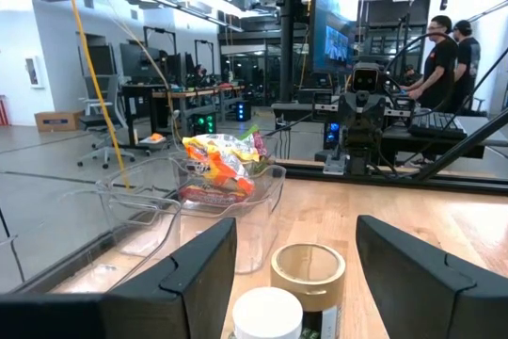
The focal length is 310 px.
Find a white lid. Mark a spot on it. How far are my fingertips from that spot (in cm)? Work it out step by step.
Where the fingertips would meet: at (294, 225), depth ≈ 11.0 cm
White lid: at (266, 311), depth ≈ 19.0 cm
Forward = object depth - fingertip depth = 19.0 - 11.0 = 8.0 cm
Right of the fingertips ≈ -1.0 cm
Down from the fingertips ≈ 6.8 cm
Straight-line distance = √(forward² + right² + down²) = √(8.0² + (-1.0)² + 6.8²) = 10.5 cm
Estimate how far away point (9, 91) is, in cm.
544.9
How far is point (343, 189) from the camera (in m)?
0.700
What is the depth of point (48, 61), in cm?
529.1
